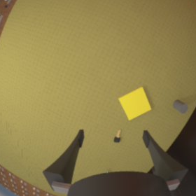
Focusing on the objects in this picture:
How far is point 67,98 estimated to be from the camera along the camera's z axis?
12.68 inches

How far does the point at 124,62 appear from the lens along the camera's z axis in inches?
11.28

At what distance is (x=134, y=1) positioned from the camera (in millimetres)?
237

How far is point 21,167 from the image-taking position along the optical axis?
1.427 ft

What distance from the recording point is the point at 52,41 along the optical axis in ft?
0.92

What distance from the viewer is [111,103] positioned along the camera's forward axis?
0.32 metres

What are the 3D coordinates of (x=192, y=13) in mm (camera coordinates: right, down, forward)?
(294, -277, 220)

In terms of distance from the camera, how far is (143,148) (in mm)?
354

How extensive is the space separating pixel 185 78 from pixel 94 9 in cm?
32.4

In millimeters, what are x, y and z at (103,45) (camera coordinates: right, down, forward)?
(13, -133, 278)

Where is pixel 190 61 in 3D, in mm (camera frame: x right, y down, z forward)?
(274, -114, 267)

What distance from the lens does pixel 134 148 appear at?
35.6 centimetres

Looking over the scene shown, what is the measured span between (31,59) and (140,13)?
1.076 feet

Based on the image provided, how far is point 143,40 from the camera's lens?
0.874ft
